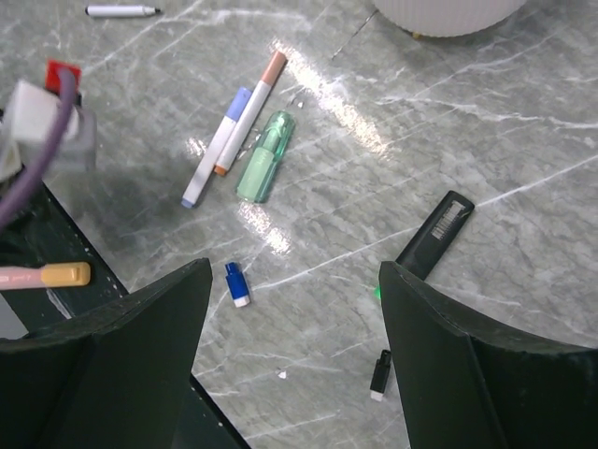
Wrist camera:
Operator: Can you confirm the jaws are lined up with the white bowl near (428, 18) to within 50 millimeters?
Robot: Nope
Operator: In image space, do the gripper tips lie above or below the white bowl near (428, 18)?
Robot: Below
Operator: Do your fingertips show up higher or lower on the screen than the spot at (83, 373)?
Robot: Higher
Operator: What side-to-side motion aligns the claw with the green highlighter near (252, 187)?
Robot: 43 millimeters to the left
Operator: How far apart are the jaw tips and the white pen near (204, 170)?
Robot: 222 millimeters
